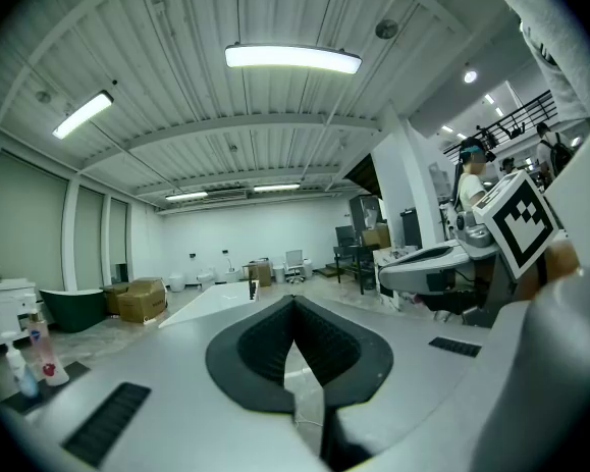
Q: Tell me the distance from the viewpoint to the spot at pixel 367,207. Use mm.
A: That's 3693 mm.
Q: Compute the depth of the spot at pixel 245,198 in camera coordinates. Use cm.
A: The spot at pixel 245,198 sits about 457 cm away.
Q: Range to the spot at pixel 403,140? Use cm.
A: The depth is 180 cm.
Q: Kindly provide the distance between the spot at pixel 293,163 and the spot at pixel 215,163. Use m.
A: Around 1.82 m, point to point.
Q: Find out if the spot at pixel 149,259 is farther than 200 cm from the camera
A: yes
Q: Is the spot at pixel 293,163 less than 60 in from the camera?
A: no
